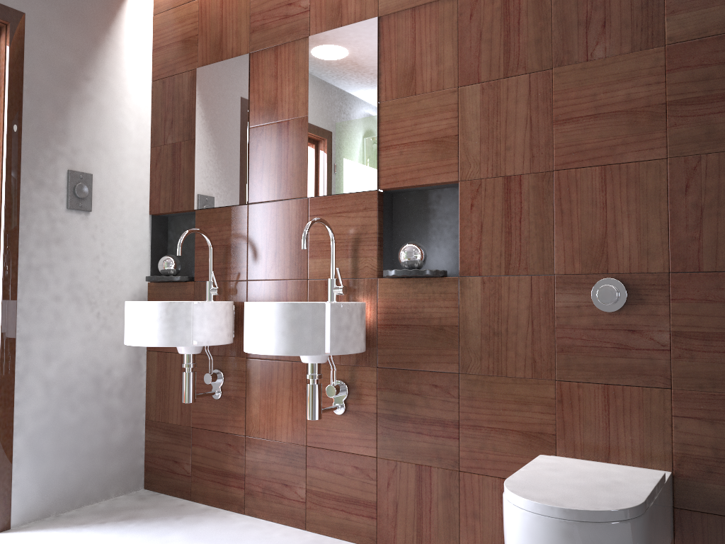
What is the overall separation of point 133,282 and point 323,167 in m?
1.11

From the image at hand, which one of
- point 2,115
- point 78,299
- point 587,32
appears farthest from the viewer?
point 78,299

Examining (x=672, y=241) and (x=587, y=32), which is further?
(x=587, y=32)

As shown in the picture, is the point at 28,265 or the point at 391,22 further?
the point at 28,265

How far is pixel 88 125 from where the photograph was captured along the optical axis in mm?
2696

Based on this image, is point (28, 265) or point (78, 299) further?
point (78, 299)

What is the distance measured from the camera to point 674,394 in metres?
1.71

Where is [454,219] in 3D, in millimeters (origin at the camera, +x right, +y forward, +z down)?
(325, 2223, -187)

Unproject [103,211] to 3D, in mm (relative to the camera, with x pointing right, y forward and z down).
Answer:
(-1135, 2747, -265)

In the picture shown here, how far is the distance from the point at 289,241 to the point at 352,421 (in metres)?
0.74

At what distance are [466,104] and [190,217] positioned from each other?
4.86 ft

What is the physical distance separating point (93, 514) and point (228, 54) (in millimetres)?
1995

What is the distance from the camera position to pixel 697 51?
1.71 meters

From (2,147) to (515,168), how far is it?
192cm

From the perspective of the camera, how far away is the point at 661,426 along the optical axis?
1.73 metres

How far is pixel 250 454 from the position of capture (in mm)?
2545

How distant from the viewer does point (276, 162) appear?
2.53 m

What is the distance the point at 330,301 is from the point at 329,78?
851 millimetres

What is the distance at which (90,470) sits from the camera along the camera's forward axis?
2672 millimetres

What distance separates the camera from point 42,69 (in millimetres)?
2529

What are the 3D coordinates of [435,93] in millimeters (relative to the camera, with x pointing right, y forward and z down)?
(249, 2155, -611)

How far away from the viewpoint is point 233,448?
2.60 metres

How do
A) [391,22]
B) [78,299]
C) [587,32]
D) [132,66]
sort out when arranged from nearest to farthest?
[587,32], [391,22], [78,299], [132,66]
